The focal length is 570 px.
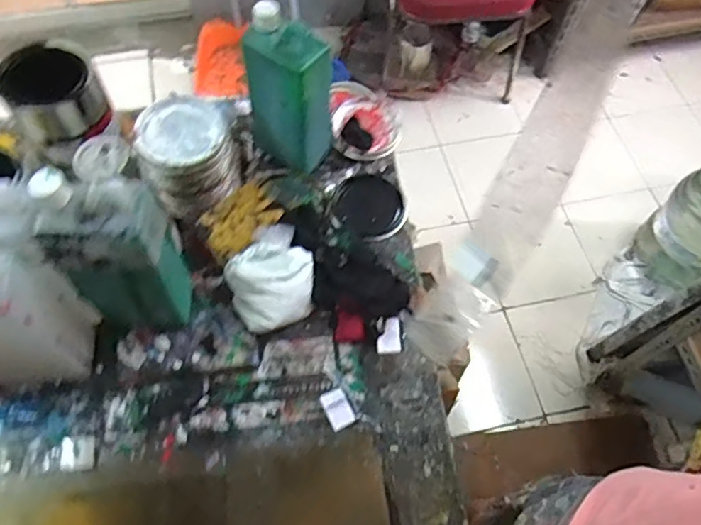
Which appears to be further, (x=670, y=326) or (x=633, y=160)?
(x=633, y=160)

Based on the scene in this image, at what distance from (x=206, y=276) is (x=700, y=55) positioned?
215.3 centimetres

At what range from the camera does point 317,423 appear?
63.2 centimetres

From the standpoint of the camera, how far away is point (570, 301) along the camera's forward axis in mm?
1643

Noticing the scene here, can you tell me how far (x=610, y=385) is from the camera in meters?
1.483

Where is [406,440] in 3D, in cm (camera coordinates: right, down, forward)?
(6.2, 19.5, 62.5)

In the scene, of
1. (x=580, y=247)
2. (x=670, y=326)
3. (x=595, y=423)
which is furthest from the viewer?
(x=580, y=247)

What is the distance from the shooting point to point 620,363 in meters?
1.451

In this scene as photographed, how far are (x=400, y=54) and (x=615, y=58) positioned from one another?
2.775 feet

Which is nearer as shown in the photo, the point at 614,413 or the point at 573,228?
the point at 614,413

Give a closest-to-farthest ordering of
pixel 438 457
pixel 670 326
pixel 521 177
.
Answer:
pixel 521 177, pixel 438 457, pixel 670 326

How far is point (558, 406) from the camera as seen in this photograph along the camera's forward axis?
1.517 m

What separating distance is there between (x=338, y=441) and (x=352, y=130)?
42.6 cm

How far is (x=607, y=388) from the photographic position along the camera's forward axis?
1.487 meters

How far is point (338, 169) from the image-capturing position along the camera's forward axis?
808mm

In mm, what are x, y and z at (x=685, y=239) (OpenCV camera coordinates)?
(896, -62, 1521)

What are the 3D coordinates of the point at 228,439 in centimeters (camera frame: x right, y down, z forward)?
(-13.3, 19.4, 62.3)

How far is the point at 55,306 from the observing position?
1.818ft

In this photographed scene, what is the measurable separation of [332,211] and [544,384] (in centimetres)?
103.7

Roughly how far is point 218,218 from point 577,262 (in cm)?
129.7

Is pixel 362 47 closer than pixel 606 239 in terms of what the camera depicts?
No

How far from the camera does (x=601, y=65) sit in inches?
82.60

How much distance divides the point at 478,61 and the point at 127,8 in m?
1.331
